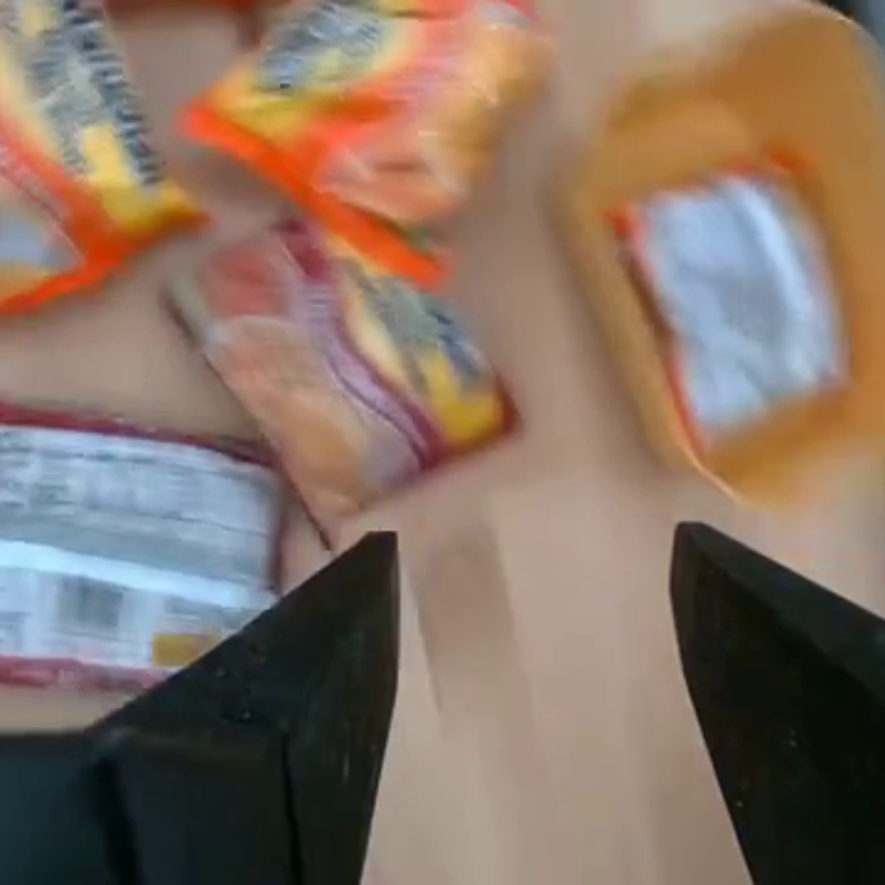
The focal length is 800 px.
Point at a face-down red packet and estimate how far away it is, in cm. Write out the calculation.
Pixel: (104, 542)
Opposite edges: (87, 686), (110, 421)
Apparent size = √((110 - 87)² + (686 - 421)²) = 266 px
Physical size ≈ 10.6 cm
Distance = focal length × physical size / apparent size = 800 × 10.6 / 266 = 31.9 cm
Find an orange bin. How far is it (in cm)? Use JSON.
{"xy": [878, 170], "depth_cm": 36.6}
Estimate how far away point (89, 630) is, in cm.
30.8
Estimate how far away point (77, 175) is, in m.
0.31
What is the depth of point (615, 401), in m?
0.41
